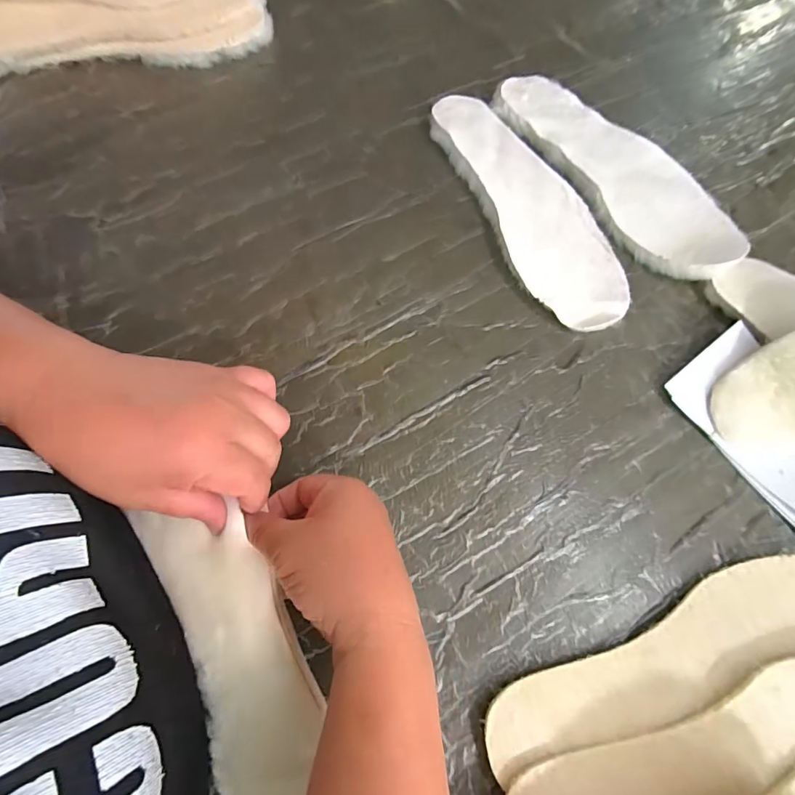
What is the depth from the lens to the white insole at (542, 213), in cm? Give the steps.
Edges: (462, 95), (602, 329)
Real size across the line of sight ≈ 24.7 cm
Apparent size = √((602 − 462)² + (329 − 95)²) = 273 px
Focal length ≈ 460 px
Depth = focal length × real size / apparent size = 460 × 24.7 / 273 = 41.6 cm
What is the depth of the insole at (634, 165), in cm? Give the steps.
Edges: (513, 76), (712, 276)
Real size across the line of sight ≈ 26.4 cm
Apparent size = √((712 − 513)² + (276 − 76)²) = 282 px
Depth = focal length × real size / apparent size = 460 × 26.4 / 282 = 43.1 cm
